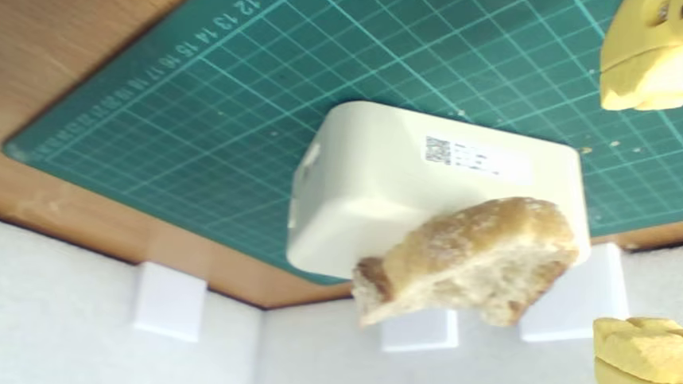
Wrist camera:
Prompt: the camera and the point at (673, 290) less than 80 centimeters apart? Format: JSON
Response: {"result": true}

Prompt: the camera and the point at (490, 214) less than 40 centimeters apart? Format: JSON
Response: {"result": true}

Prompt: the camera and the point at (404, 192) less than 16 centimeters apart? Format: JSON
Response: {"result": false}

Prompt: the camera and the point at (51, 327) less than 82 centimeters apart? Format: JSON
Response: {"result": true}

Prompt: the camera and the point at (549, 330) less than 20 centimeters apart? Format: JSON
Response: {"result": false}

